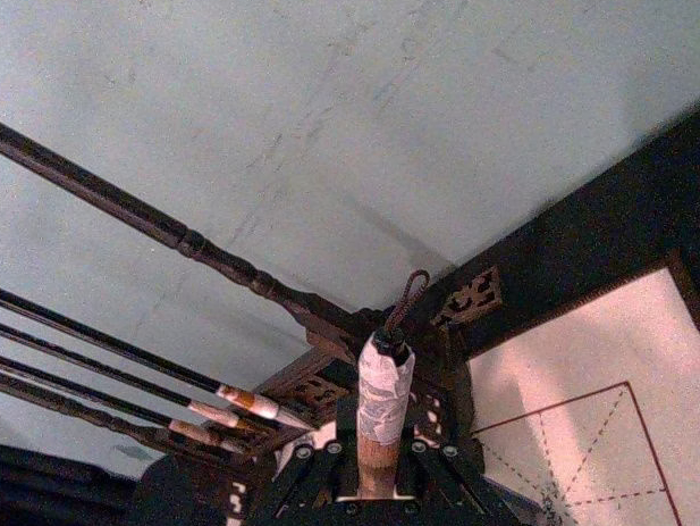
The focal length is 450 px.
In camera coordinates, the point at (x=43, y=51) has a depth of 277 mm.
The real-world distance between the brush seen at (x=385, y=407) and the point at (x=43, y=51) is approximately 303 mm.
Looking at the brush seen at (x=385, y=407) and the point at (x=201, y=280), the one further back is the point at (x=201, y=280).
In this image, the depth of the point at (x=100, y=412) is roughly 377 mm.
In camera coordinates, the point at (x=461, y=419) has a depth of 273 mm.
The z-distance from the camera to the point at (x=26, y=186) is 364 mm.
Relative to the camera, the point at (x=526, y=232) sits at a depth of 335 mm.
